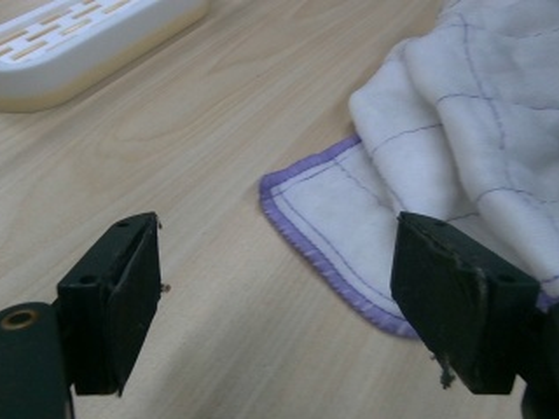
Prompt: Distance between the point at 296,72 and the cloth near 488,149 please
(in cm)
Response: 12

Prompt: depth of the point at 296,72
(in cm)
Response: 23

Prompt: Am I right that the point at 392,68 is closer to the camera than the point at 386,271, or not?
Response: No.

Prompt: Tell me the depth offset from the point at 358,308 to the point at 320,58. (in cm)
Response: 10

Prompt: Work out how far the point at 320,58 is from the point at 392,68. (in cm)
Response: 6

